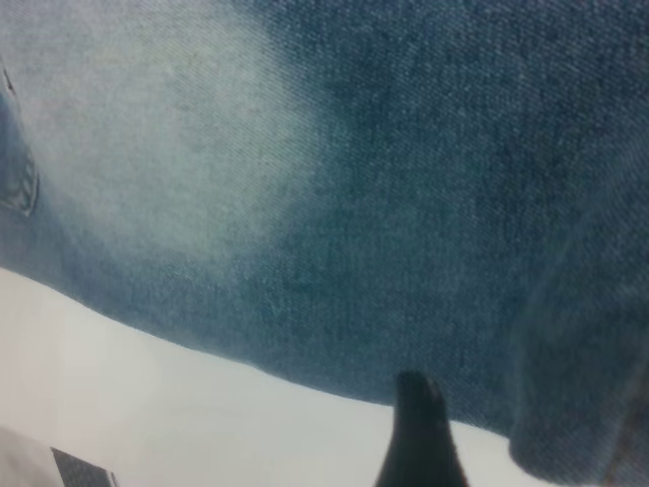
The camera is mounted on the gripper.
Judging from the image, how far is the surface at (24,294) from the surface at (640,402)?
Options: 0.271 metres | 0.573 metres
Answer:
0.271 metres
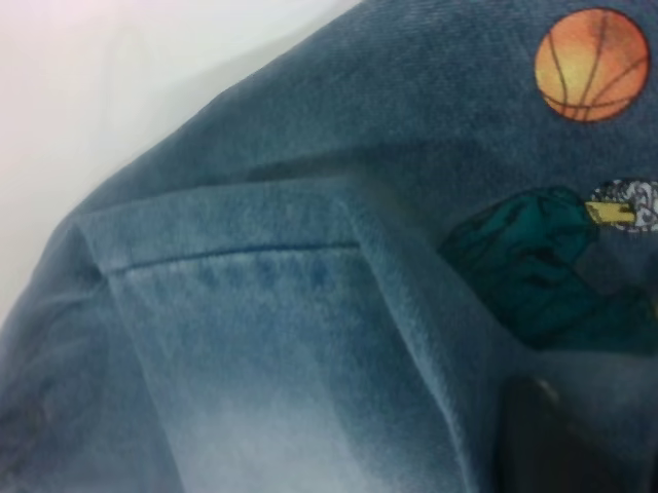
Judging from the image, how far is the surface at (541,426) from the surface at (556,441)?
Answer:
0.004 metres.
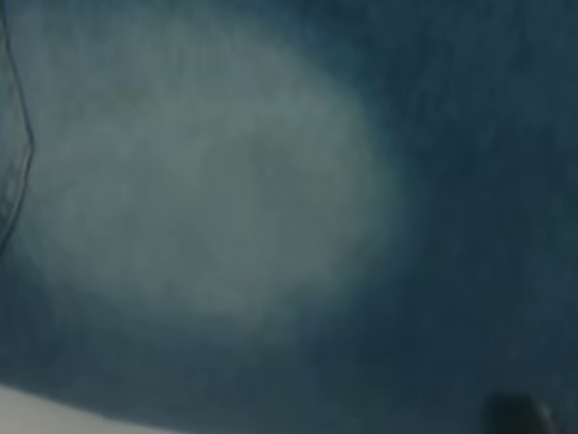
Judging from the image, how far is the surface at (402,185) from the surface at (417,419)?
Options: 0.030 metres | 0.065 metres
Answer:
0.065 metres
